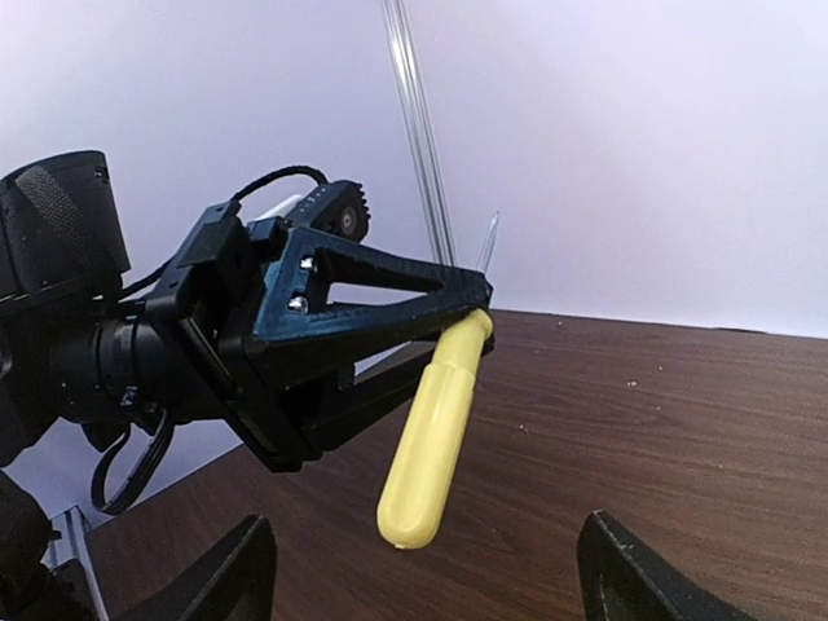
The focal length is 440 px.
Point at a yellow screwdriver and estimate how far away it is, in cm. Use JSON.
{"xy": [412, 503], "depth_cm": 10.5}
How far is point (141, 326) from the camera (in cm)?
14.6
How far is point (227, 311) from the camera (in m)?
0.135
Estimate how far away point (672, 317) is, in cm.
58.2
